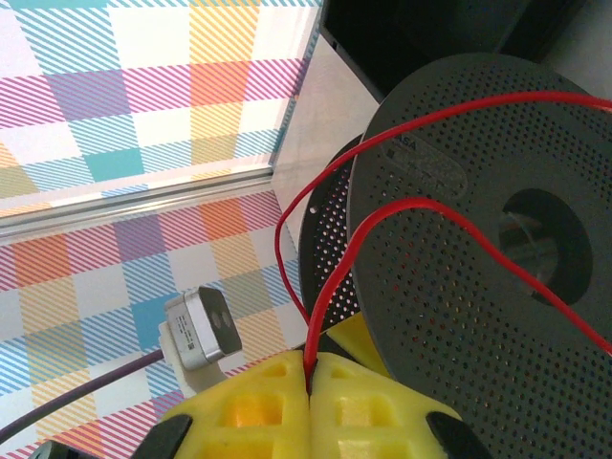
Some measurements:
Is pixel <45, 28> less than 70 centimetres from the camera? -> yes
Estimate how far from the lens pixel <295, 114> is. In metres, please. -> approx. 0.634 metres
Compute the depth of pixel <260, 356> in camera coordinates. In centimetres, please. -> approx. 73.4 centimetres
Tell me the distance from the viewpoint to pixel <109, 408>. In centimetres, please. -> approx. 64.0 centimetres
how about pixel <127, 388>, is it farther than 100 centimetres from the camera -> no
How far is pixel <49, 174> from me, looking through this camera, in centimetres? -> approx. 62.3 centimetres
